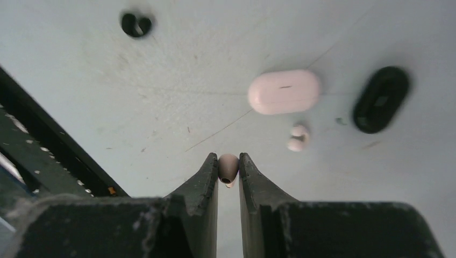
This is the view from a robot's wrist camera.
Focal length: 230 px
From this photo, how wide is the pale pink charging case? Answer in m. Reply in plain English.

Looks like 0.038m.

Check whether the width of the black earbud at column 136, row 26 is under 0.0084m.

Nope

Which object is bigger overall: the black earbud at column 136, row 26 or the pale pink charging case? Reply in plain English.

That would be the pale pink charging case.

